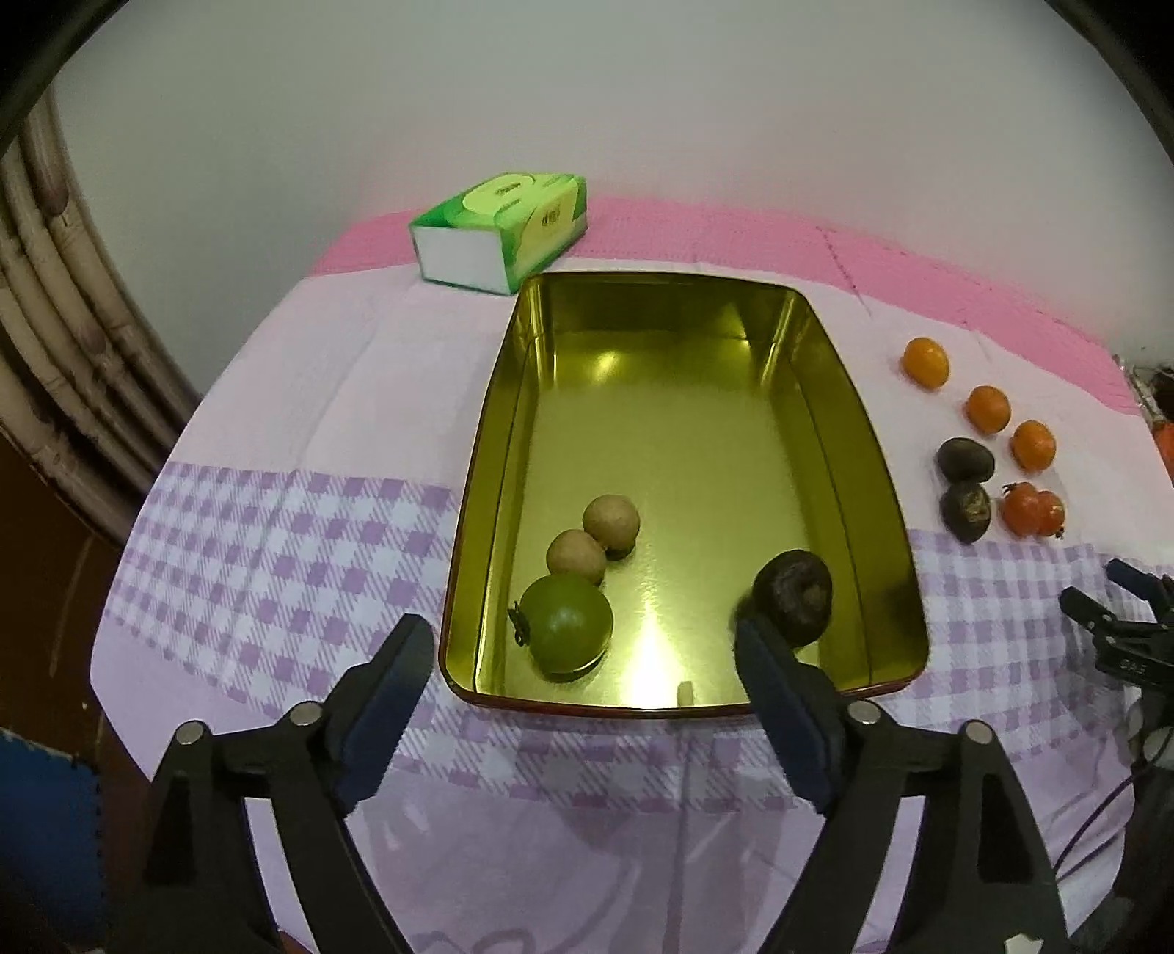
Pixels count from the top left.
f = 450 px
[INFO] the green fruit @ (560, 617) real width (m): 0.037
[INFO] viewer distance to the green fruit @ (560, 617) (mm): 156
